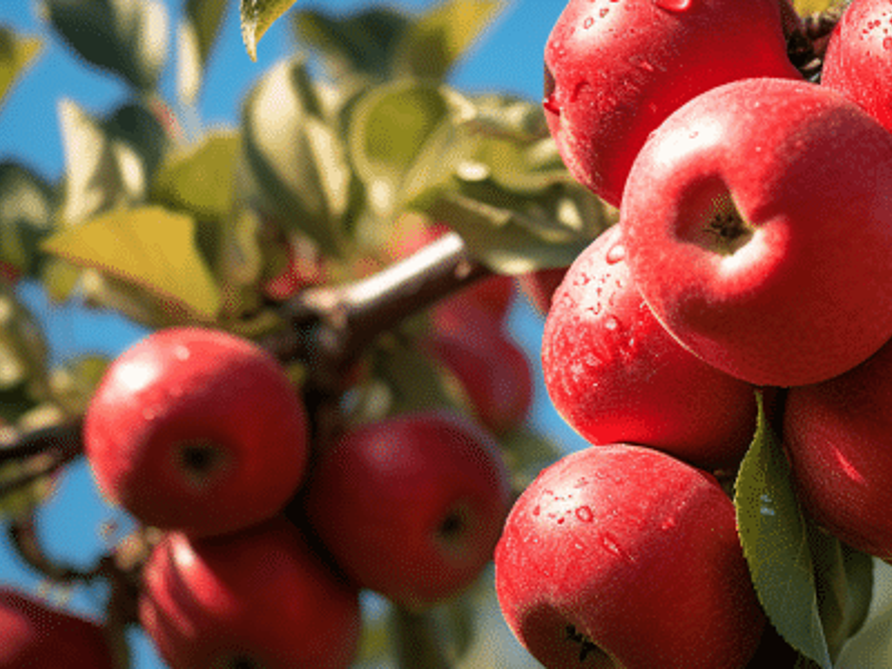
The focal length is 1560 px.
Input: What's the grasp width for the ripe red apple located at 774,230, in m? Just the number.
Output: 0.070
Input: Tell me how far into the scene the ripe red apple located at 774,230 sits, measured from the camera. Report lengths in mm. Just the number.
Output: 346
